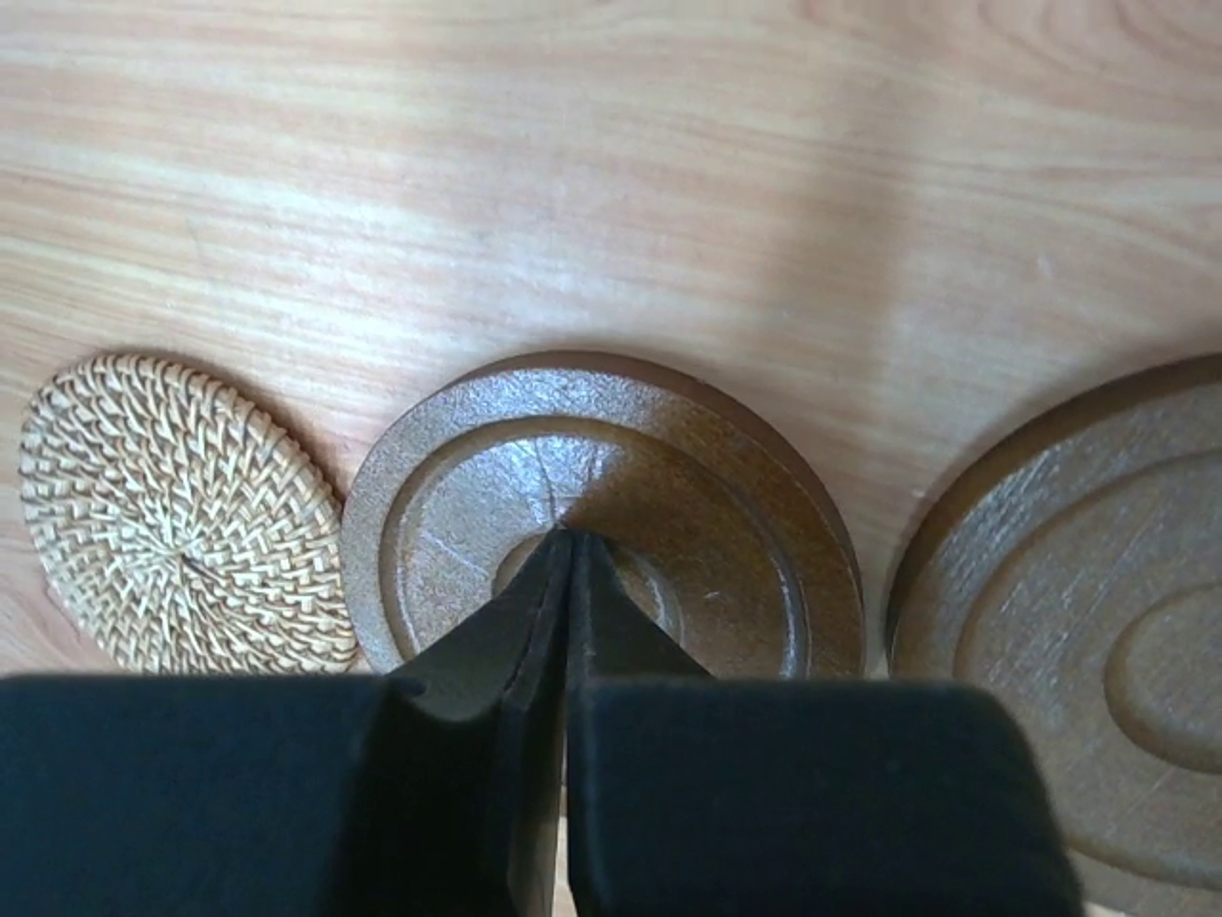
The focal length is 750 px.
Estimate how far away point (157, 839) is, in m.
0.029
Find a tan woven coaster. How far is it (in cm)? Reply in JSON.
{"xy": [184, 524], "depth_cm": 17.7}
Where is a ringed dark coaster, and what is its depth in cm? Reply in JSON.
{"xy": [617, 447], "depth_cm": 13.5}
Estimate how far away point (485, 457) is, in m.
0.143
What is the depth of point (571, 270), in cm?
13.2
